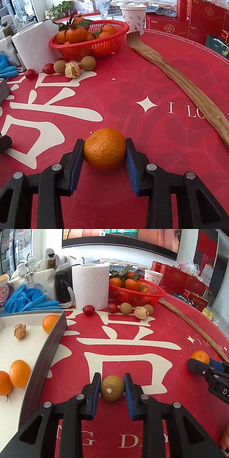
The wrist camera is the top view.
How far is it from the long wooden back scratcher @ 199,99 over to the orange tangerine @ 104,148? I get 5.4in.
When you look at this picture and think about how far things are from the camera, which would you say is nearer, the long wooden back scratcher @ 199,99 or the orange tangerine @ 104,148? The orange tangerine, by the look of it.
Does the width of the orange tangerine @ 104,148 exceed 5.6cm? No
